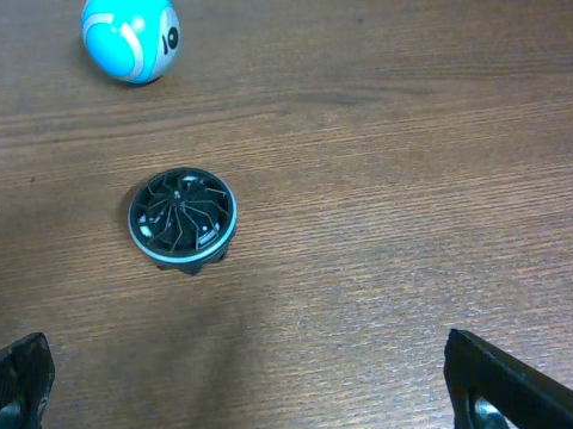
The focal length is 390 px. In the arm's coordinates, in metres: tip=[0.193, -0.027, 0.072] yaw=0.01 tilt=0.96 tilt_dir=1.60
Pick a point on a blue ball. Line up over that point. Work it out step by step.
Blue ball: at (130, 28)
Spot straight below the gripper: (241, 392)
Gap right in the image ≈ -0.063 m
Gap up in the image ≈ 0.183 m
Image right, in the arm's axes = (cos(yaw), sin(yaw)) = (cos(0.01), sin(0.01)) = (1.000, 0.010)
Image up, in the arm's axes = (-sin(yaw), cos(yaw)) = (-0.010, 1.000)
Move = gap right × image right + gap up × image up = -0.063 × (1.000, 0.010) + 0.183 × (-0.010, 1.000) = (-0.065, 0.182) m
New position = tip + move = (0.193, -0.027) + (-0.065, 0.182) = (0.128, 0.155) m
Distance to move = √((-0.065)² + 0.182²) = 0.193 m
Already lined up (within 0.02 m)? 0.193 ≥ 0.02, so no
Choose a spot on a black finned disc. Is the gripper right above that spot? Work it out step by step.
Black finned disc: at (182, 216)
Spot straight below the gripper: (241, 392)
Gap right in the image ≈ -0.028 m
Gap up in the image ≈ 0.074 m
Image right, in the arm's axes = (cos(yaw), sin(yaw)) = (cos(0.01), sin(0.01)) = (1.000, 0.010)
Image up, in the arm's axes = (-sin(yaw), cos(yaw)) = (-0.010, 1.000)
Move = gap right × image right + gap up × image up = -0.028 × (1.000, 0.010) + 0.074 × (-0.010, 1.000) = (-0.029, 0.074) m
New position = tip + move = (0.193, -0.027) + (-0.029, 0.074) = (0.164, 0.047) m
Distance to move = √((-0.029)² + 0.074²) = 0.079 m
Lined up (within 0.02 m)? 0.079 ≥ 0.02, so no
